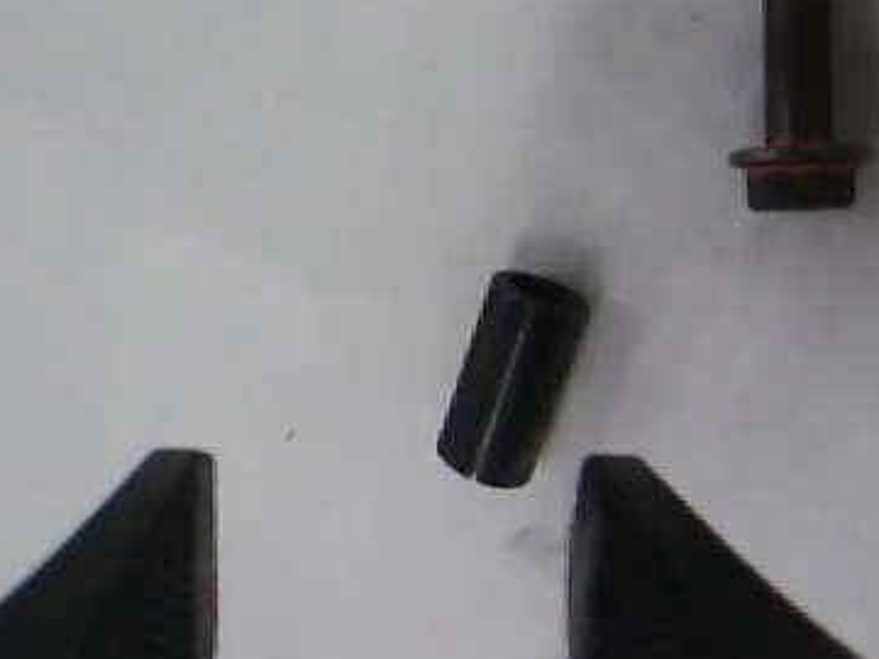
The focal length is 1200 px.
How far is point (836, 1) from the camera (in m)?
0.183
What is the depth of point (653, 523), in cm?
9.9
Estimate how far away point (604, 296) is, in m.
0.205
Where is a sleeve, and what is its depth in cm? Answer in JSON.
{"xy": [516, 377], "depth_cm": 20.1}
